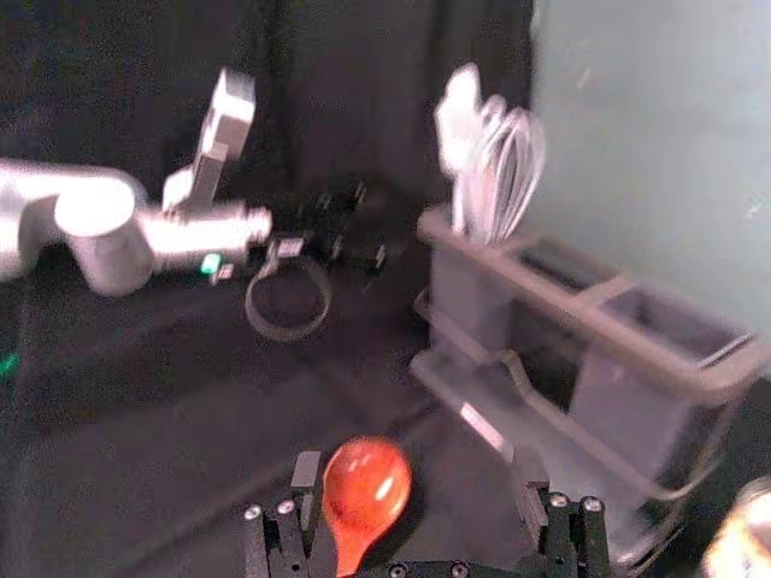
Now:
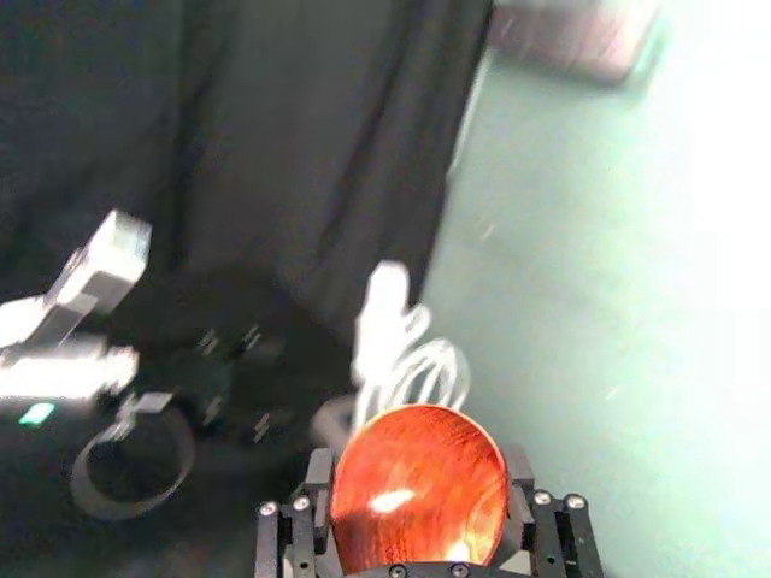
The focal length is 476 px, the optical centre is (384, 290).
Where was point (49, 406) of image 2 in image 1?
[217, 256]
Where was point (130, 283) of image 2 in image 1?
[247, 124]
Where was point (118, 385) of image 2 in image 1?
[262, 234]
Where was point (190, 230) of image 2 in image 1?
[296, 146]
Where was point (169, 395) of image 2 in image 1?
[300, 240]
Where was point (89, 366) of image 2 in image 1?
[238, 223]
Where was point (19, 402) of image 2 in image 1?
[196, 255]
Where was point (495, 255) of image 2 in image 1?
[595, 101]
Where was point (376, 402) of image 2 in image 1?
[468, 191]
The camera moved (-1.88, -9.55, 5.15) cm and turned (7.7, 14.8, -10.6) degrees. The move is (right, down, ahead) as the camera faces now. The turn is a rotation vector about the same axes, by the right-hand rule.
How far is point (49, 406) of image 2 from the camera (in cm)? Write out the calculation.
Match in image 1: (217, 256)
Lens distortion: small
With the camera's turn undone = (217, 256) rotated by (-7.7, -14.8, 10.6) degrees = (68, 273)
Parallax in y = 273 - 406 = -133 px
Pixels from centre = 273 - 290 = -17 px
Depth = (focal length * move down - pixels from centre * move ahead) / parallax = (476 * (-9.55) - (-17) * 5.15) / (-133) = (-4545.8 - (-87.55)) / (-133) = -4458.25 / (-133) = 33.5 cm
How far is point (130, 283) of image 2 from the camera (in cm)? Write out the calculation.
Match in image 1: (247, 124)
Lens distortion: small
With the camera's turn undone = (247, 124) rotated by (-7.7, -14.8, 10.6) degrees = (141, 144)
Parallax in y = 144 - 283 = -139 px
Pixels from centre = 144 - 290 = -146 px
Depth = (focal length * move down - pixels from centre * move ahead) / parallax = (476 * (-9.55) - (-146) * 5.15) / (-139) = (-4545.8 - (-751.9)) / (-139) = -3793.9 / (-139) = 27.3 cm
